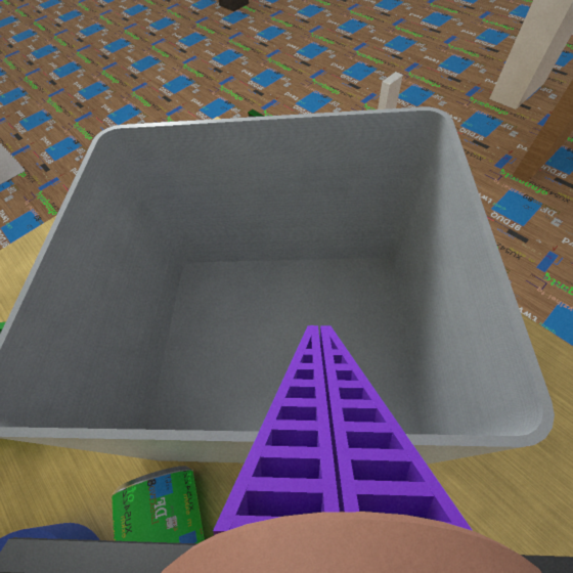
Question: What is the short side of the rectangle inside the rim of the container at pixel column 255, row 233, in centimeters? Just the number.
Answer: 23

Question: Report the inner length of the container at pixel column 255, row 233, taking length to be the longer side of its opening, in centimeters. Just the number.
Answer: 27

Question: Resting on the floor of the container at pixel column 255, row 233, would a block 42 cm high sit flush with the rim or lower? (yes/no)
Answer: No.

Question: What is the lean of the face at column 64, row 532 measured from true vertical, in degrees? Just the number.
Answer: 0

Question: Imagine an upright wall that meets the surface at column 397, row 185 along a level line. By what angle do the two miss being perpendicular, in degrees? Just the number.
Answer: 90

